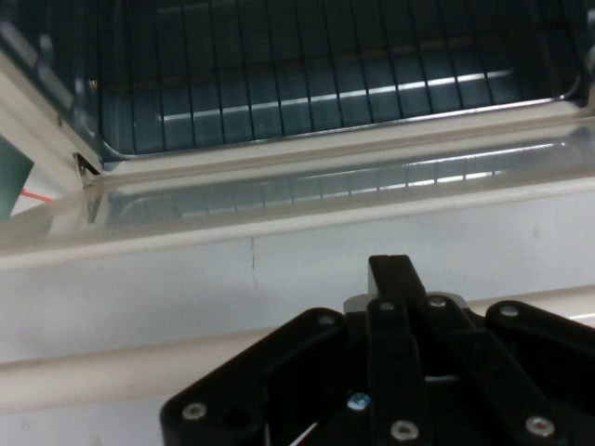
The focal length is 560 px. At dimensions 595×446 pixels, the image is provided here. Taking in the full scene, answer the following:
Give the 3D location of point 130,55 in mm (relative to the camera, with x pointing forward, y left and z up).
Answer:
(513, 151, 151)

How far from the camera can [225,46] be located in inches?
20.21

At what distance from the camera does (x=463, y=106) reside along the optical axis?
47.7 cm

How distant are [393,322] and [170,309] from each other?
1.063 ft

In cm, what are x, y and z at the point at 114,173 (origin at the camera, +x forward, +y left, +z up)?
(46.4, 15.0, 4.0)

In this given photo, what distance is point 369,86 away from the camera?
1.611 feet

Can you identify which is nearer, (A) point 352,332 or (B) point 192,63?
(A) point 352,332

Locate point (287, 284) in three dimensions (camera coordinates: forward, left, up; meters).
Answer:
(0.436, 0.008, -0.049)

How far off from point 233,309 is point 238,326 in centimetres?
1.4

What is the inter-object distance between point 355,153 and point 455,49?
0.137m

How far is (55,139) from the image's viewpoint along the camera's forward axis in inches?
15.43

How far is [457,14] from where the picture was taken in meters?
0.509

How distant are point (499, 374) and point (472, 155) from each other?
0.371 metres

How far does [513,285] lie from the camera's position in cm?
42.7

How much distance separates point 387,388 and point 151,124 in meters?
0.422

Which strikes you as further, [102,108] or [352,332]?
[102,108]

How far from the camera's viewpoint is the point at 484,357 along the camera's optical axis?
115mm

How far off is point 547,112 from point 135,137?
341 mm

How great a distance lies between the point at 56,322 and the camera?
1.430ft

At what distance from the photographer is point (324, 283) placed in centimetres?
43.5
